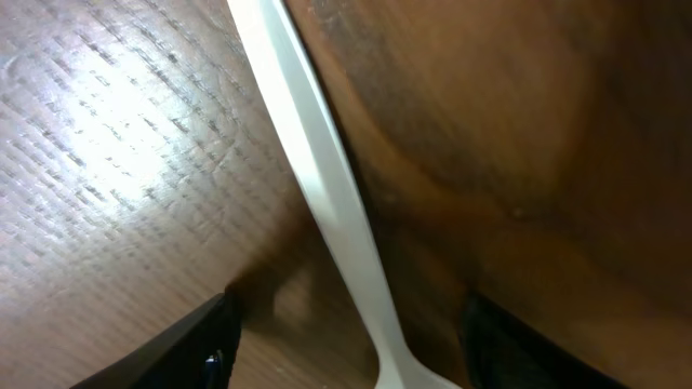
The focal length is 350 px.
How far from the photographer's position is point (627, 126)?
0.076m

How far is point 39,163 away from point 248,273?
5.6 centimetres

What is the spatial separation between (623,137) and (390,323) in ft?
0.230

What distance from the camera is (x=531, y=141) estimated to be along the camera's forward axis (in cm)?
7.7

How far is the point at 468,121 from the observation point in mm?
76

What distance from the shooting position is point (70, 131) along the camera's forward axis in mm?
79

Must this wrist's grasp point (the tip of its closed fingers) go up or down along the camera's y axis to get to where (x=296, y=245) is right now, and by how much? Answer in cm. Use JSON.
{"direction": "up", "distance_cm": 2.1}

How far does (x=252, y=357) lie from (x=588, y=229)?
0.328 ft

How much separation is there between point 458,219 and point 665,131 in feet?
0.156

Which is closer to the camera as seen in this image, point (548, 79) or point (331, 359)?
point (548, 79)

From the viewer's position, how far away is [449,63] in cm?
7.1

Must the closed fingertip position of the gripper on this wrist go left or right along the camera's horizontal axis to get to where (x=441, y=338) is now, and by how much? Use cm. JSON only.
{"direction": "right", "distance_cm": 2.9}

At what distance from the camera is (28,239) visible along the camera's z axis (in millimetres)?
91

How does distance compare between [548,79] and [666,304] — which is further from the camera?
[666,304]

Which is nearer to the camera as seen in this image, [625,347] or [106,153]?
[106,153]

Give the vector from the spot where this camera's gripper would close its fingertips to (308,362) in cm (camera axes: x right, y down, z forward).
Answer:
(-1.0, 1.7, 1.3)

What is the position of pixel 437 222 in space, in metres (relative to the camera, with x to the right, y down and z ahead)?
(0.023, 0.007, 0.086)

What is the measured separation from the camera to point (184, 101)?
0.075m

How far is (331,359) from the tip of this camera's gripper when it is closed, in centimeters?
2.0

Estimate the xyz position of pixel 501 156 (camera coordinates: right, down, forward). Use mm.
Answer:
(36, -8, 79)

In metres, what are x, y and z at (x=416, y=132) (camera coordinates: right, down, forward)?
(0.016, -0.013, 0.077)

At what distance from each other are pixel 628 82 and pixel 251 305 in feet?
0.342

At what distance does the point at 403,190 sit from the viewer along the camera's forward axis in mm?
83

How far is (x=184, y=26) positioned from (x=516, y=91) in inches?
2.72

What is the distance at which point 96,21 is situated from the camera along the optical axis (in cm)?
6.9
